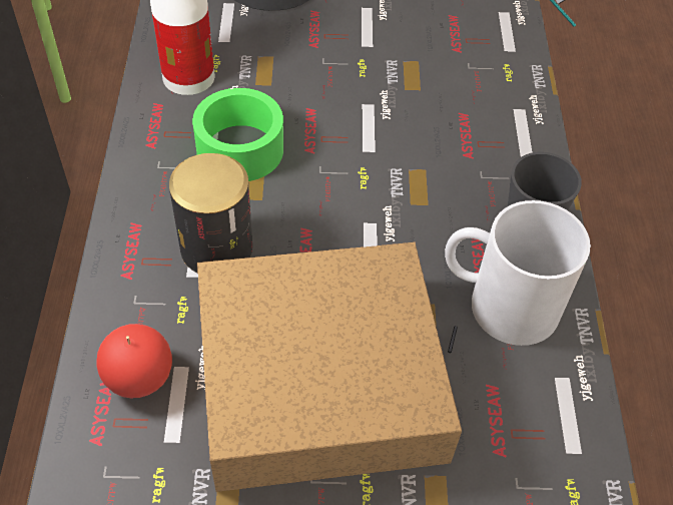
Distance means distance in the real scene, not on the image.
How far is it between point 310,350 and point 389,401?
82 millimetres

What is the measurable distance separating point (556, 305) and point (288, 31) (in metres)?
0.522

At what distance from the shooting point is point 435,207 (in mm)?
957

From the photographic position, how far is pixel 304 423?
0.728 metres

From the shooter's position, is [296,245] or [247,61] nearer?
[296,245]

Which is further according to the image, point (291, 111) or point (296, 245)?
point (291, 111)

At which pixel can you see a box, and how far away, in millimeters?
[322, 367], 760 millimeters

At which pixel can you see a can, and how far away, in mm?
(211,209), 806 mm

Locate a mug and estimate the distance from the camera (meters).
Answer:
(534, 249), 0.872 meters

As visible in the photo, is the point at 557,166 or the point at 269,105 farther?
the point at 269,105

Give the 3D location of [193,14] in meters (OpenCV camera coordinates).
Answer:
(-0.155, -0.259, 0.961)

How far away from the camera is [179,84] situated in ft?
3.395

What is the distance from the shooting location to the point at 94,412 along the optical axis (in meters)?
0.799

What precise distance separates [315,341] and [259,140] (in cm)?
26.5

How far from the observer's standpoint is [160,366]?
30.66 inches

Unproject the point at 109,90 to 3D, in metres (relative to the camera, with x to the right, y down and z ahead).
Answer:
(-0.585, -0.417, 2.276)

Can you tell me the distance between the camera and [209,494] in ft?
2.486

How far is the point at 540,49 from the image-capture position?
3.667 ft

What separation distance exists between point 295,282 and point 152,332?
136 millimetres

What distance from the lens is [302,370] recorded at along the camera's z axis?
757 millimetres
